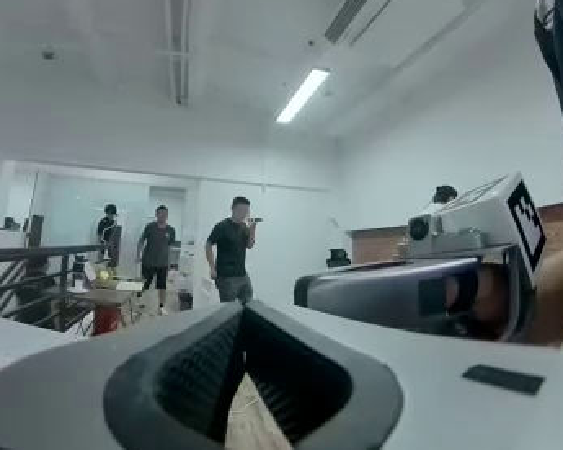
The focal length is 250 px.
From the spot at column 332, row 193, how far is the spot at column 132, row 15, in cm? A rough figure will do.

That's roughly 404 cm.

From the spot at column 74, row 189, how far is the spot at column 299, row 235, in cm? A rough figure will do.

That's roughly 486 cm.

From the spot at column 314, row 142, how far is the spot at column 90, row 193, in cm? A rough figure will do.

That's roughly 484 cm.

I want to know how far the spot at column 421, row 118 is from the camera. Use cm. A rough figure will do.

Roughly 274 cm from the viewpoint.

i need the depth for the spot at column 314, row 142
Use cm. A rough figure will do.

That's 425 cm.

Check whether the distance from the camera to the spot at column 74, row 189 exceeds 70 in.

Yes.

